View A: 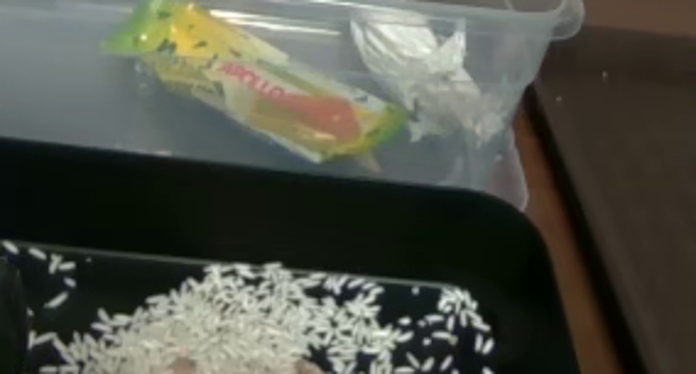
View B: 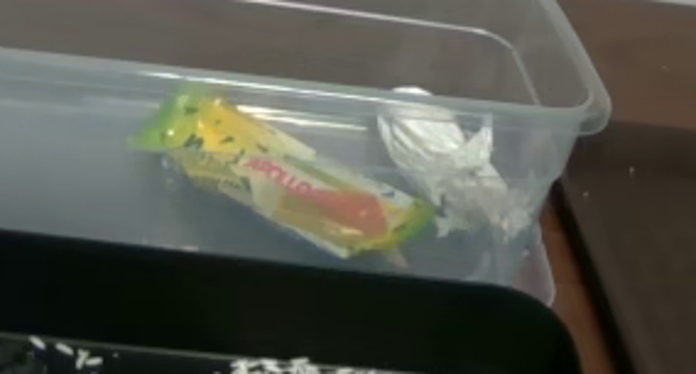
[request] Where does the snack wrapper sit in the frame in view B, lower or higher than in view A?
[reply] lower
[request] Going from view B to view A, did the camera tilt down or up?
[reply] down
